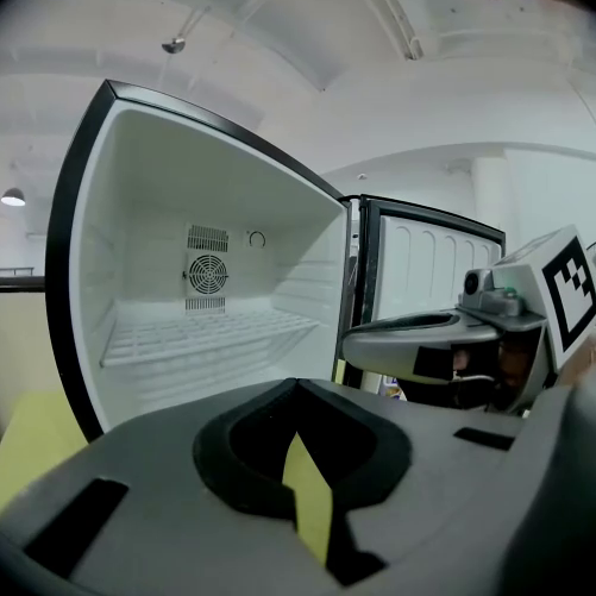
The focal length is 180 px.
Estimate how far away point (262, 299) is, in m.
0.464
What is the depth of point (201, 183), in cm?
22.3
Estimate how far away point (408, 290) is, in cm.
32.4
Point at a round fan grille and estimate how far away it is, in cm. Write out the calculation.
Pixel: (208, 275)
Edge pixels: (190, 283), (223, 266)
Size in pixels = √((223 - 190)² + (283 - 266)²) = 37 px
Physical size ≈ 7.7 cm
Distance = focal length × physical size / size in pixels = 180 × 7.7 / 37 = 37.5 cm
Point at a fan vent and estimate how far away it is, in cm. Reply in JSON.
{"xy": [208, 239], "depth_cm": 34.7}
